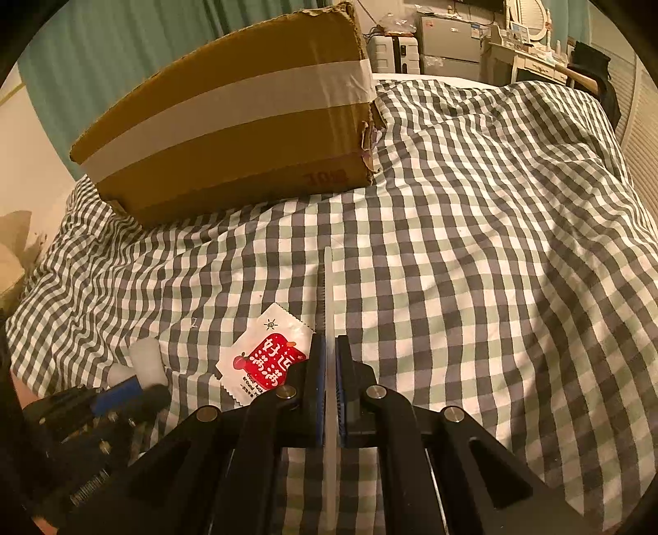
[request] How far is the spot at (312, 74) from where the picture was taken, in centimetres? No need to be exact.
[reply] 11
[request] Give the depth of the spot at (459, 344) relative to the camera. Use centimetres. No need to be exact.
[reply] 12
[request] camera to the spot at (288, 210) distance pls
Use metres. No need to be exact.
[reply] 0.19
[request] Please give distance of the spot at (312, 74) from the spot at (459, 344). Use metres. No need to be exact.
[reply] 0.17
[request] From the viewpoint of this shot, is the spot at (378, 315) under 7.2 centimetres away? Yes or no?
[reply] No.
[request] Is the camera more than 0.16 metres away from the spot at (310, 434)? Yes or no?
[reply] No.
